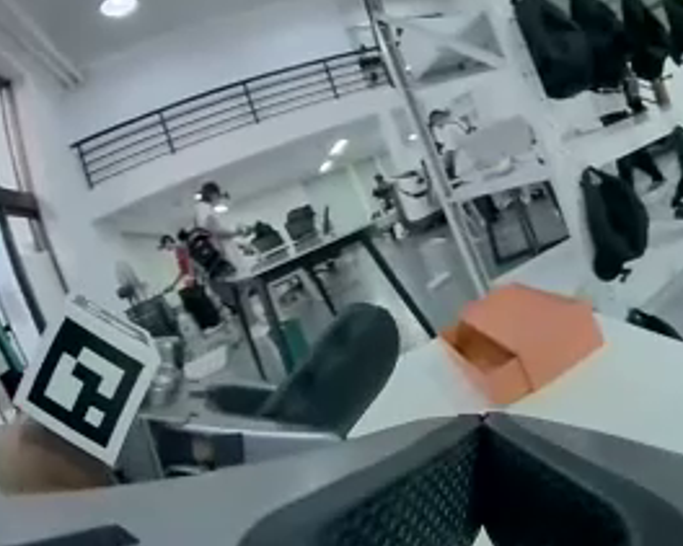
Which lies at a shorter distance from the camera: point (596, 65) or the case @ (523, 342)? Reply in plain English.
Between the case @ (523, 342) and point (596, 65), the nearer to the camera turns out to be the case @ (523, 342).

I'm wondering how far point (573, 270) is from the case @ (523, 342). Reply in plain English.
Between the case @ (523, 342) and point (573, 270), the distance is 72.0 centimeters.

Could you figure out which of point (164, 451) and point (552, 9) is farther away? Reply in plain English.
Looking at point (164, 451) and point (552, 9), the one further back is point (552, 9).

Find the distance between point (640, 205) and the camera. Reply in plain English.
The camera is separated from point (640, 205) by 64.3 centimeters.

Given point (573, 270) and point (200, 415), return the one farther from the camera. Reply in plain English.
Given point (573, 270) and point (200, 415), the farther one from the lens is point (573, 270).

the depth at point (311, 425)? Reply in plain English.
Relative to the camera, point (311, 425) sits at a depth of 26.5 centimeters.

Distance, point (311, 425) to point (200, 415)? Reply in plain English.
Measured in 3D, the distance from point (311, 425) to point (200, 415) is 6.9 centimeters.

